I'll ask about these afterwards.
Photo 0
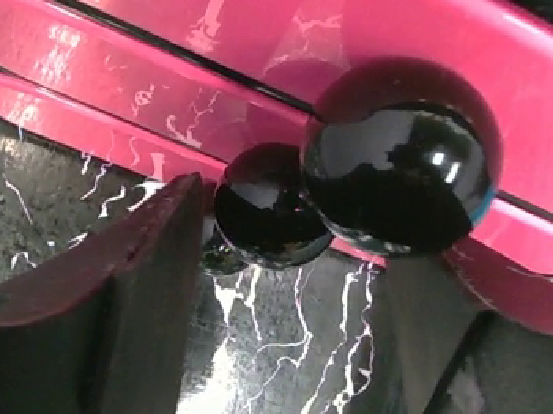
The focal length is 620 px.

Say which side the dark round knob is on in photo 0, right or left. right
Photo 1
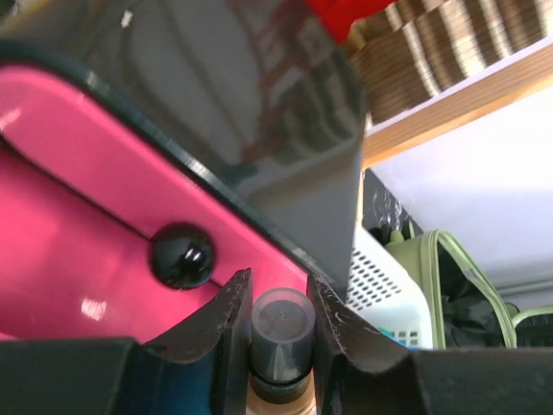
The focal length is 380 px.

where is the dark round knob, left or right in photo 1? left
